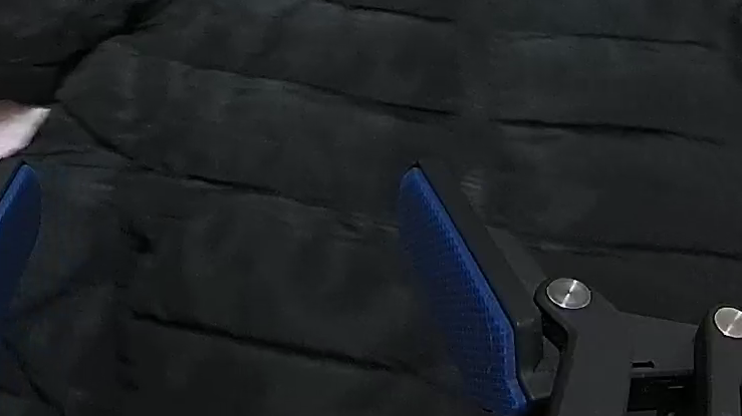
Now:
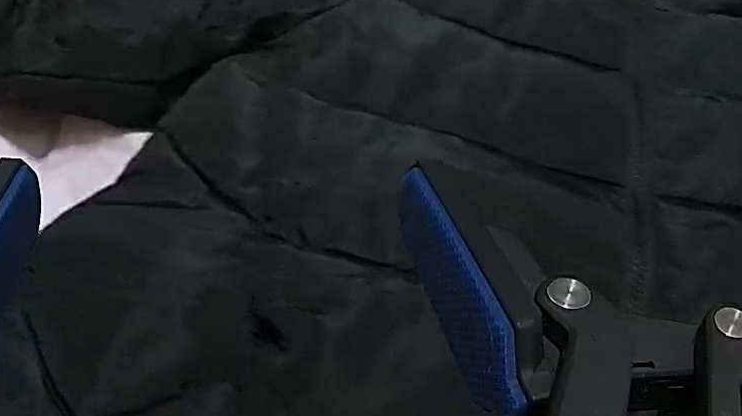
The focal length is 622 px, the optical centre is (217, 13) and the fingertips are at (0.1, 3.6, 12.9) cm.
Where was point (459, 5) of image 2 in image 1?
out of view
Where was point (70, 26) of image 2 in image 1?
out of view
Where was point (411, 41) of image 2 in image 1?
[264, 12]
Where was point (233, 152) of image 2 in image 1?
[114, 110]
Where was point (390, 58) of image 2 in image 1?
[245, 27]
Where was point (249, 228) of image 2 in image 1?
[126, 164]
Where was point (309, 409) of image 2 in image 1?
[179, 297]
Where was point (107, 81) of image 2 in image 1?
[14, 66]
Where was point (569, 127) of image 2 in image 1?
[407, 69]
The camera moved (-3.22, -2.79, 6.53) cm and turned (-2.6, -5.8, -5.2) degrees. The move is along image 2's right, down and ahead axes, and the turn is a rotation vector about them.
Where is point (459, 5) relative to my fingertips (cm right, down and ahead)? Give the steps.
Match in image 1: out of view, so can't triangulate
Depth by eye ≈ 32.7 cm
Right of the camera ≈ 13.5 cm
Down from the camera ≈ -0.5 cm
From the fingertips = (right, down, depth) - fingertips = (13.5, -0.5, 32.7) - (0.1, 3.6, 12.9) = (13.4, -4.1, 19.8) cm
Between the fingers? no
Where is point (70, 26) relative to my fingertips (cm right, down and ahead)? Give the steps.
Match in image 1: out of view, so can't triangulate
Depth by eye ≈ 32.2 cm
Right of the camera = (x - centre x) * depth / focal length = (70 - 217) * 32.2 / 622 = -7.6 cm
Down from the camera = (y - centre y) * depth / focal length = (26 - 13) * 32.2 / 622 = 0.7 cm
From the fingertips = (right, down, depth) - fingertips = (-7.6, 0.7, 32.2) - (0.1, 3.6, 12.9) = (-7.7, -2.9, 19.3) cm
Between the fingers? no
